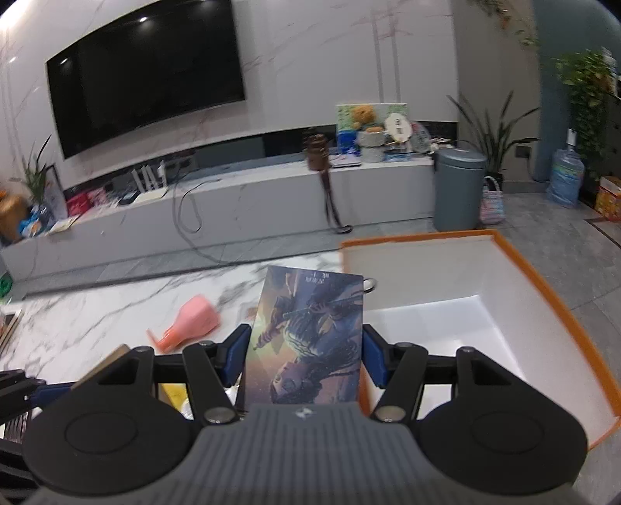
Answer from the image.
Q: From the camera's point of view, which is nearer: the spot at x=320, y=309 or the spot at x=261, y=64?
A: It looks like the spot at x=320, y=309 is nearer.
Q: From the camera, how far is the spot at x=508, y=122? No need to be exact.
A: The spot at x=508, y=122 sits about 5 ft away.
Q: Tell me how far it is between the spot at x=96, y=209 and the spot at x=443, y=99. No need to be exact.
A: 7 ft
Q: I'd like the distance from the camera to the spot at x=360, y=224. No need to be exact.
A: Maybe 5 ft.
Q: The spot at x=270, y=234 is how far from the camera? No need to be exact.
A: Around 5 ft.
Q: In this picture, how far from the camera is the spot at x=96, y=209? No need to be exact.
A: 5 ft.
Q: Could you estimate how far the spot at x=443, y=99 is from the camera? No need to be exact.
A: Around 4 ft.
